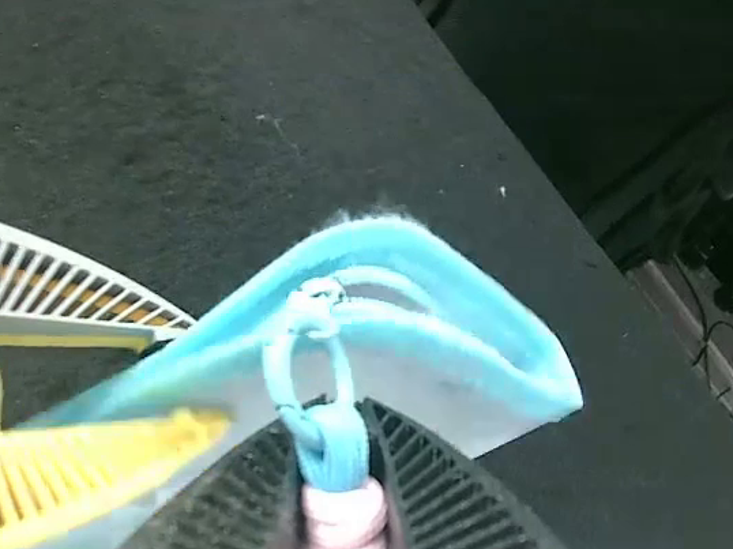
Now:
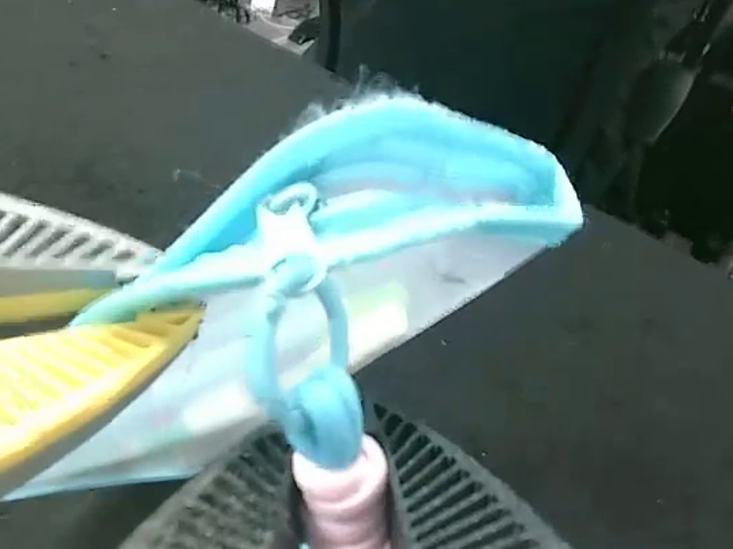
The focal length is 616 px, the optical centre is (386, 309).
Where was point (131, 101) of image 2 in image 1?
[220, 18]
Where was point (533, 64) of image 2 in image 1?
[613, 104]
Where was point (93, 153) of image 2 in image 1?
[168, 67]
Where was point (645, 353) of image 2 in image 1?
[585, 452]
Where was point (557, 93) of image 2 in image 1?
[624, 140]
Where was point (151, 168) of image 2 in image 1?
[219, 105]
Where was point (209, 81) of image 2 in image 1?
[301, 21]
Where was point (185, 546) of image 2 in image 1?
on the gripper
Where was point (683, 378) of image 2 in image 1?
[607, 485]
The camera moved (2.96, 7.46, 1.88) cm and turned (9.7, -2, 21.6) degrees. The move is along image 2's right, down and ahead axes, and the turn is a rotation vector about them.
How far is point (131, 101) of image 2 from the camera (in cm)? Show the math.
Match in image 1: (220, 18)
Lens distortion: small
Without the rotation = (220, 18) rotated by (-9.7, 2, -21.6) degrees = (180, 208)
Shift in y = 208 - 101 = 107 px
Pixels from centre = 208 - 309 = -101 px
Depth = (focal length * move down - pixels from centre * move ahead) / shift = (616 * 7.46 - (-101) * 1.88) / 107 = (4595.36 - (-189.88)) / 107 = 4785.24 / 107 = 44.7 cm
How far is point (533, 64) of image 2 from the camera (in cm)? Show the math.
Match in image 1: (613, 104)
Lens distortion: small
Without the rotation = (613, 104) rotated by (-9.7, 2, -21.6) degrees = (556, 142)
Shift in y = 142 - 64 = 78 px
Pixels from centre = 142 - 309 = -167 px
Depth = (focal length * move down - pixels from centre * move ahead) / shift = (616 * 7.46 - (-167) * 1.88) / 78 = (4595.36 - (-313.96)) / 78 = 4909.32 / 78 = 62.9 cm
